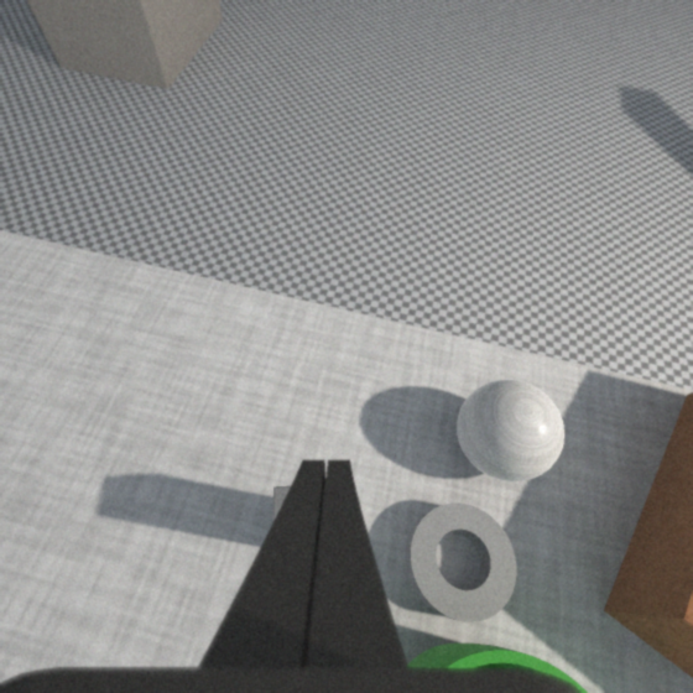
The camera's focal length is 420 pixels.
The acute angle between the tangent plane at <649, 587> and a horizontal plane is 90°.
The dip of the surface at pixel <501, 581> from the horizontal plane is 0°.
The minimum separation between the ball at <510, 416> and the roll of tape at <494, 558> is 0.8 in.
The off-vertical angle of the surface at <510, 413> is 70°.
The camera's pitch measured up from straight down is 29°.
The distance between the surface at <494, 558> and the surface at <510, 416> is 3.3 in.
